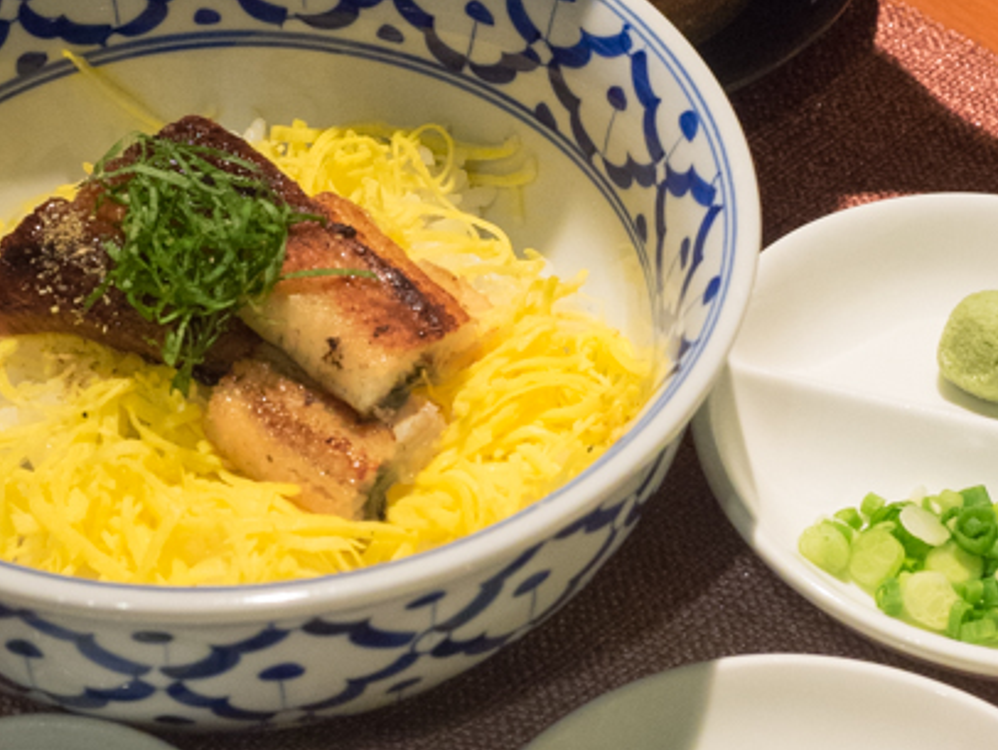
Query: Tell me the distance from the viewpoint to pixel 800,256. In millimetres, please. A rough figure will do.
Result: 424 mm
Query: Calculate the distance from the shredded green shiso at 192,239 to the grilled eel fillet at 293,313. In millimetres, please. A rough figure will do.
Result: 20 mm
Query: Range to the wasabi mound (millimetres)? A rough figure will do.
Result: 406 mm
Query: Tell me the distance from the camera to the shredded green shiso. In millimetres, please. A rough figure will do.
Result: 380 mm
Query: Depth to the grilled eel fillet at 293,313, please. In millimetres, please. A rough figure will do.
Result: 379 mm
Query: Estimate the true distance between pixel 409,328 and the wasabi mound at 994,345. In millimetres, please. A rough figure will do.
Result: 101 mm
Query: How far off is pixel 507,416 from whoever took this picture (millimetres)? A rough figure will do.
Result: 375 mm
